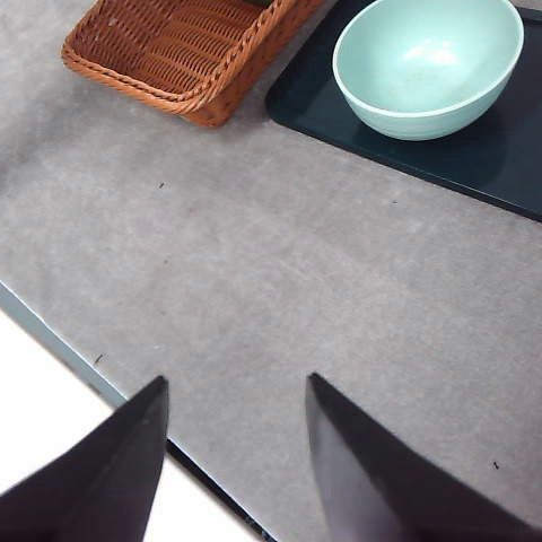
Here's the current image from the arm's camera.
Operator: What's nearer the fingertips, the mint-teal bowl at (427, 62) or the dark rectangular plate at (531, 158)? Format: JSON
Robot: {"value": "dark rectangular plate"}
